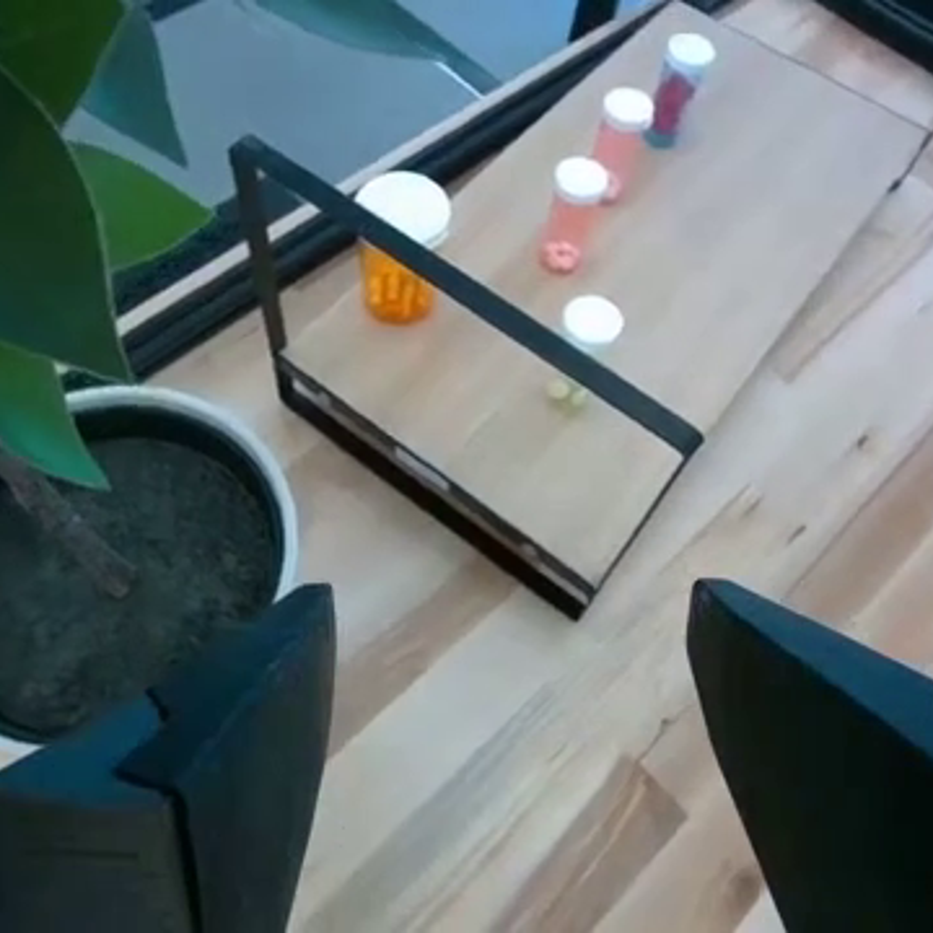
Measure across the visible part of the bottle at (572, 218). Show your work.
Physical span ≈ 6.4 cm
Edges: (562, 273), (585, 159)
Span in pixels = sqrt((585 - 562)^2 + (273 - 159)^2) = 116 px
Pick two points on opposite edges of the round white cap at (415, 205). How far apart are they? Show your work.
Physical span ≈ 4.4 cm
Edges: (375, 179), (449, 227)
Span in pixels = sqrt((449 - 375)^2 + (227 - 179)^2) = 88 px
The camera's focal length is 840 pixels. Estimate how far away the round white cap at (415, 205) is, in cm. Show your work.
Depth = focal length * physical span / span in pixels = 840 * 4.4 / 88 = 42.0 cm
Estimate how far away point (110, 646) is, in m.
0.288
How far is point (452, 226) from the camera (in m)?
0.478
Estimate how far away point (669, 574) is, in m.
0.438
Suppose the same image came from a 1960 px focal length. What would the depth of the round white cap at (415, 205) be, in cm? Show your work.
Depth = focal length * physical span / span in pixels = 1960 * 4.4 / 88 = 98.0 cm
